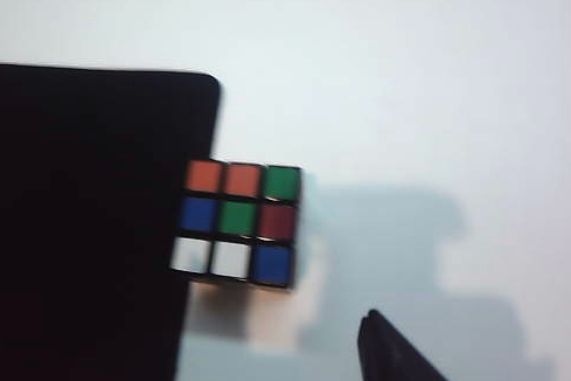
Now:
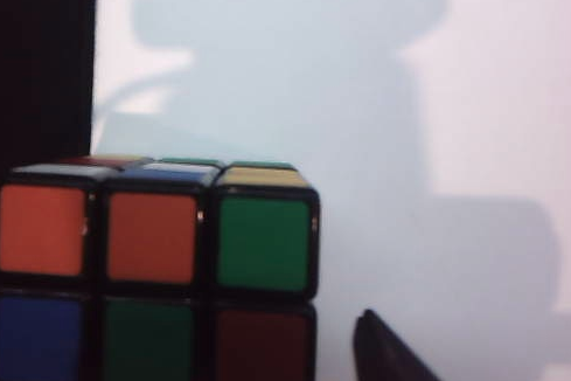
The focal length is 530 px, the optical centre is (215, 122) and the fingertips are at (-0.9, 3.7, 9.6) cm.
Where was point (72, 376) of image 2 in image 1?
[209, 227]
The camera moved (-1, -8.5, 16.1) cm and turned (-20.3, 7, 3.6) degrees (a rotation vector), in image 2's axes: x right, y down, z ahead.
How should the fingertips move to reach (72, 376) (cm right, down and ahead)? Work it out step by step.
Match in image 1: (209, 227)
Lens distortion: small
Corrected for the turn = (209, 227) rotated by (20.3, -7, -3.6) degrees = (144, 39)
Parallax in y = 39 - 376 = -337 px
Pixels from centre = 39 - 122 = -83 px
Depth = (focal length × move down - pixels from centre × move ahead) / parallax = (530 × (-8.5) - (-83) × 16.1) / (-337) = (-4505 - (-1336.3)) / (-337) = -3168.7 / (-337) = 9.4 cm
Right of the camera = (x - centre x) × depth / focal length = (72 - 215) × 9.4 / 530 = -2.5 cm
Down from the camera = (y - centre y) × depth / focal length = (376 - 122) × 9.4 / 530 = 4.5 cm
Offset = (right, down, depth) - fingertips = (-2.5, 4.5, 9.4) - (-0.9, 3.7, 9.6) = (-1.6, 0.8, -0.2) cm
Between the fingers? yes
